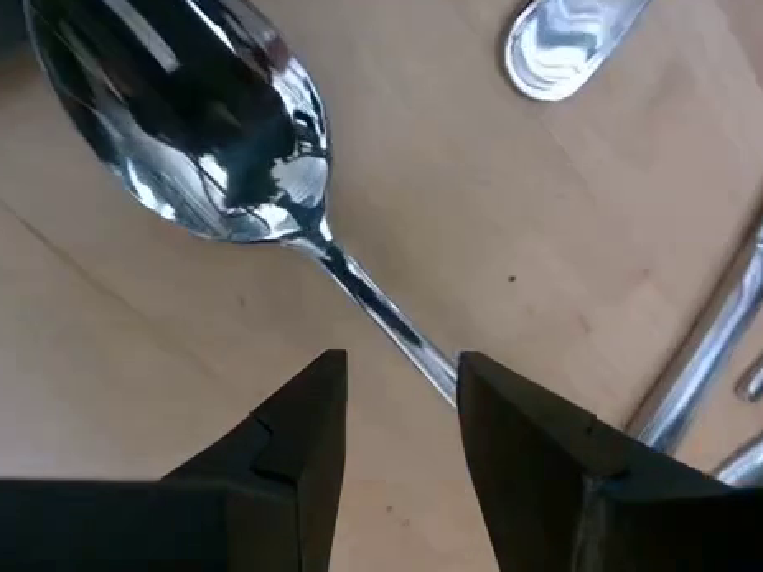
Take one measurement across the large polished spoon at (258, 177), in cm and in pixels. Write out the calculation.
True size ≈ 3.3 cm
Endpoints: (189, 229), (327, 126)
Apparent size = √((327 − 189)² + (229 − 126)²) = 172 px
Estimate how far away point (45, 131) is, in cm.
10.6
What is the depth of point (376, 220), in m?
0.122
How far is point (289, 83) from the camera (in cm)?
9.7
